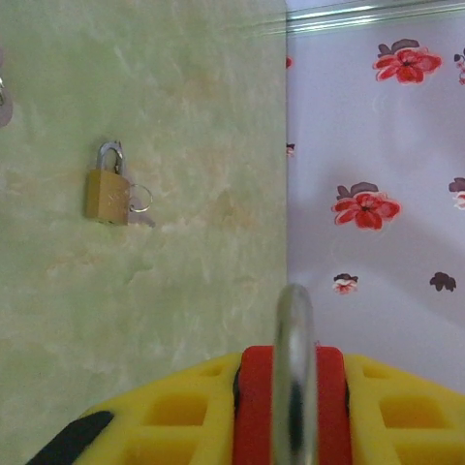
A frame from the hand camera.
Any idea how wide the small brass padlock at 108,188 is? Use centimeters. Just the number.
2

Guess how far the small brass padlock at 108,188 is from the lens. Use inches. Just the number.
8

